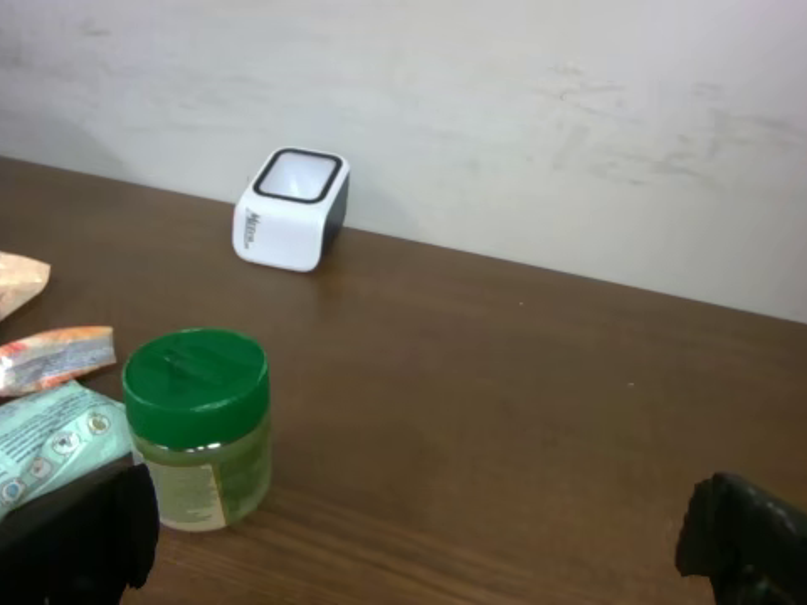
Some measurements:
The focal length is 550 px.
1. Tell me the distance from the camera to the green-lidded jar. No need to be exact.
258 mm
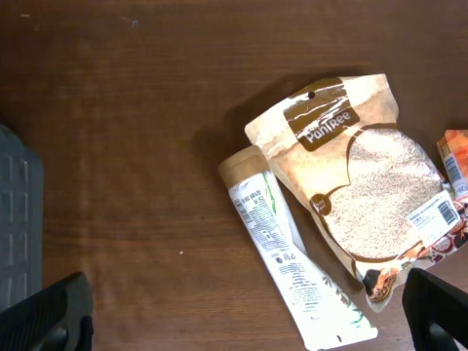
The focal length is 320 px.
2. Tell me the distance from the camera to the brown rice pouch. No need to be exact.
330 mm
